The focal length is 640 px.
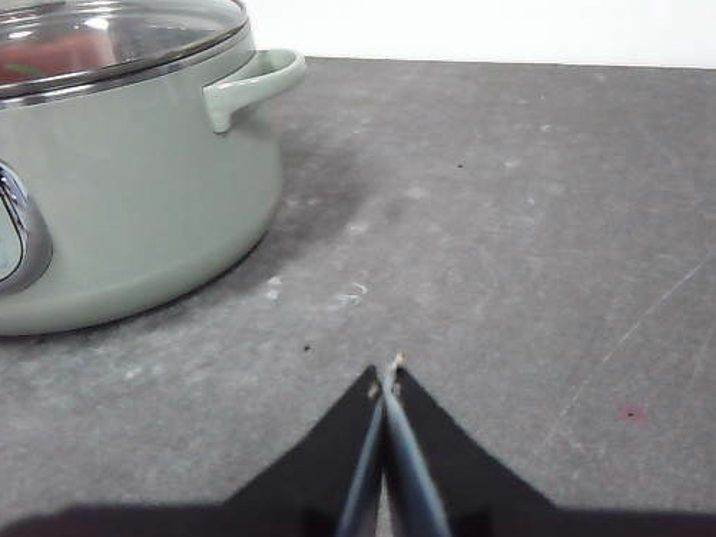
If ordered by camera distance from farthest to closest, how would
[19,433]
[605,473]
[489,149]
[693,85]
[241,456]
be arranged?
[693,85]
[489,149]
[19,433]
[241,456]
[605,473]

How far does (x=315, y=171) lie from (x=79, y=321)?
0.792 feet

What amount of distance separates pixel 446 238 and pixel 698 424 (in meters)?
0.193

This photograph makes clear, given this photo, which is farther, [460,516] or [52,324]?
[52,324]

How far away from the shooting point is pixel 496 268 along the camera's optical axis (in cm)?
38.9

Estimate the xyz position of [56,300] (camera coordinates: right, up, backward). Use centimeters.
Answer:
(-14.8, -1.5, -32.6)

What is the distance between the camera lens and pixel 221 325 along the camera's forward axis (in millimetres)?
363

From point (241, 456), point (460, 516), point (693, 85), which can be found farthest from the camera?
point (693, 85)

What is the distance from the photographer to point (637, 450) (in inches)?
10.52

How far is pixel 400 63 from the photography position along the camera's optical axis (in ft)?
2.523

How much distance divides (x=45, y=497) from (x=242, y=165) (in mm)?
188

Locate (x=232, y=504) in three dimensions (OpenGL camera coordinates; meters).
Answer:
(-0.016, -0.029, -0.082)

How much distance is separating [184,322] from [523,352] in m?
0.187

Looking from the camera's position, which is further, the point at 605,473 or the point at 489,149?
the point at 489,149

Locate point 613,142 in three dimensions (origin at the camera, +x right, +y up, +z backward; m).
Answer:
(0.213, 0.105, -0.530)

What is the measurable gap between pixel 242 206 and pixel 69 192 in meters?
0.096

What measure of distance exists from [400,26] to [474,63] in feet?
0.342

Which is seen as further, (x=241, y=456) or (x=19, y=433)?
(x=19, y=433)

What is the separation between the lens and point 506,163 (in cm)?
51.2

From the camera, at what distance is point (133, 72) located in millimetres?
303

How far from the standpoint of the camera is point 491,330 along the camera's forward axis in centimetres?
34.0

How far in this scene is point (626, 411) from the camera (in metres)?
0.285

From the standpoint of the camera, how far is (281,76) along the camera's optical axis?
1.103 feet
